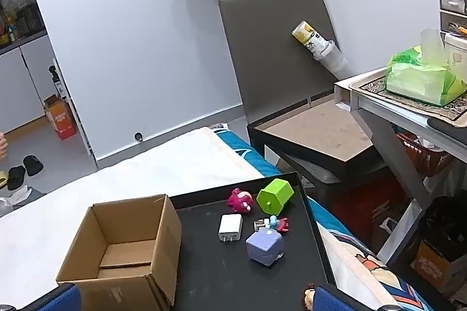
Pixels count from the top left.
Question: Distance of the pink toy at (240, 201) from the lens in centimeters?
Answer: 65.8 cm.

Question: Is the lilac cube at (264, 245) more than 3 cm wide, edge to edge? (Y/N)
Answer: Y.

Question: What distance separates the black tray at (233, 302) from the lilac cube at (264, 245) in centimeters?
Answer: 9.9 cm.

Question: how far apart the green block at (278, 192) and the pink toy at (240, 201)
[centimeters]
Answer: 7.2 cm.

